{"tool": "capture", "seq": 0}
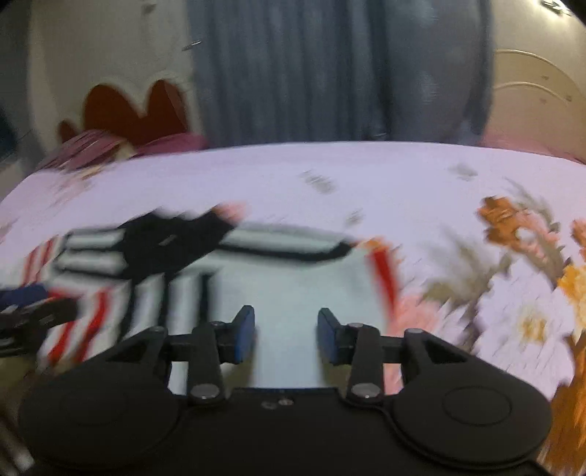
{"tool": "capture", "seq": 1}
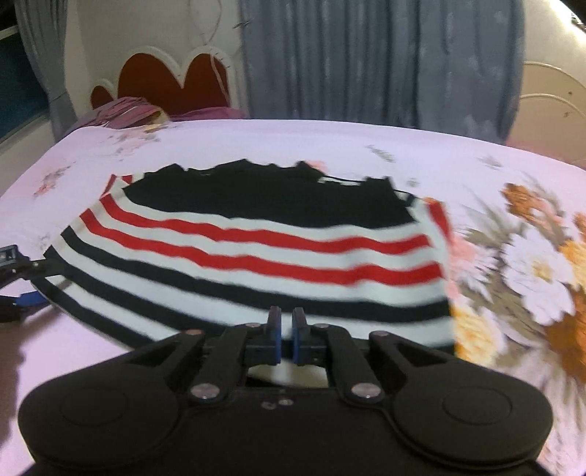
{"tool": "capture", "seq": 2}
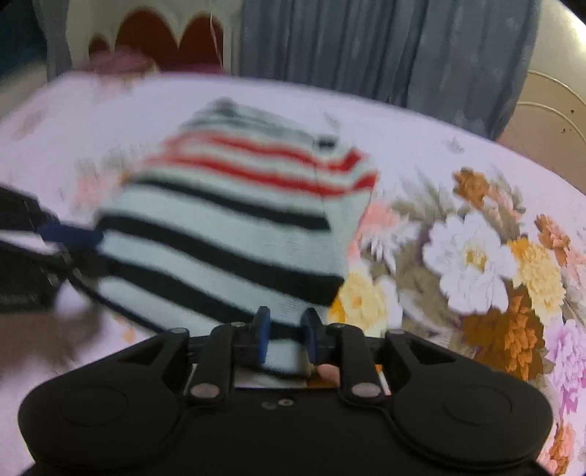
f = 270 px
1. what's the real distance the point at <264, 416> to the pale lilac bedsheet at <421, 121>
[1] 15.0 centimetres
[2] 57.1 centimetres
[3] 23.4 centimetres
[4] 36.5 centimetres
[2] 57.1 centimetres
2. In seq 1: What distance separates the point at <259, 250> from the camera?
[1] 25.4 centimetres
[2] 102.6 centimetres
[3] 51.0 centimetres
[1] 25.4 centimetres
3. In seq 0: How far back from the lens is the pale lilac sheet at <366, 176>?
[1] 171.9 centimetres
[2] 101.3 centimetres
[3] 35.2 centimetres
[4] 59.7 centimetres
[3] 35.2 centimetres
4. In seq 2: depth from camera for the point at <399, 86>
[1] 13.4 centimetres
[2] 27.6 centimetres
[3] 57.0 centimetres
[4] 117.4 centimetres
[4] 117.4 centimetres
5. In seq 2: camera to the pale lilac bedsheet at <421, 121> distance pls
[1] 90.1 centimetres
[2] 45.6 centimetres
[2] 45.6 centimetres
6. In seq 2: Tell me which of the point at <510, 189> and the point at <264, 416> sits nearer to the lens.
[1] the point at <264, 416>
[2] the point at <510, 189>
[1] the point at <264, 416>
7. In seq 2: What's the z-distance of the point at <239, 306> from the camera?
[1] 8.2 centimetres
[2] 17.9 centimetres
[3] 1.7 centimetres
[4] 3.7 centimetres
[2] 17.9 centimetres
